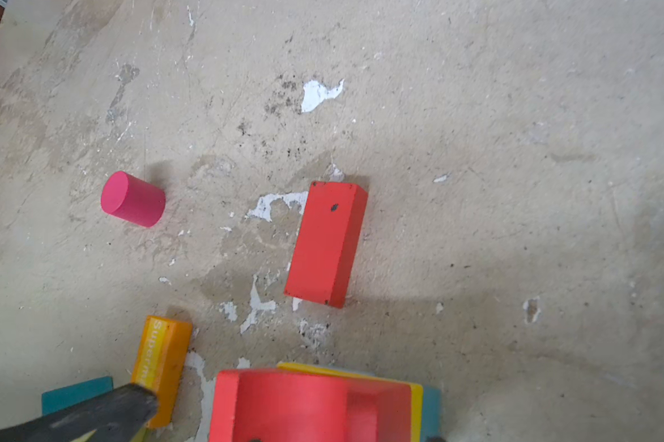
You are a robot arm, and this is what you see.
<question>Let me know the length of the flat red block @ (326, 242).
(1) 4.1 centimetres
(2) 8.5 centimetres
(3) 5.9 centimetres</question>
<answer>(3)</answer>
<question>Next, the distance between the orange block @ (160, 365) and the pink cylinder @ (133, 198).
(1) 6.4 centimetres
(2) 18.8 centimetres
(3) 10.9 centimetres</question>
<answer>(3)</answer>
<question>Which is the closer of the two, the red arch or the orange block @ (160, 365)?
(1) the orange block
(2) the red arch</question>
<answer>(2)</answer>
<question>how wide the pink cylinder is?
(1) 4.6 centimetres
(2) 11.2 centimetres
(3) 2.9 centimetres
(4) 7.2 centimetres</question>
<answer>(3)</answer>
